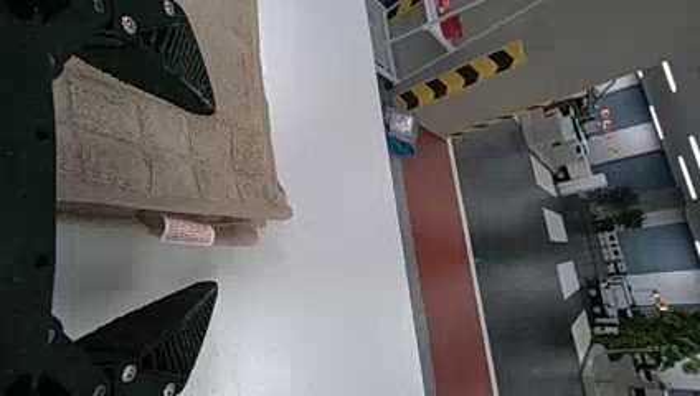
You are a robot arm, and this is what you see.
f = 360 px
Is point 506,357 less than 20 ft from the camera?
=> yes
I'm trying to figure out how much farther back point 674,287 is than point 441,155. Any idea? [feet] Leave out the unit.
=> 25.2
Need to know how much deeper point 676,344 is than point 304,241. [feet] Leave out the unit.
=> 20.1
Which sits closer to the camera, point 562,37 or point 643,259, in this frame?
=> point 562,37
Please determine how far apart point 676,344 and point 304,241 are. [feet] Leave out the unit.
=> 29.0
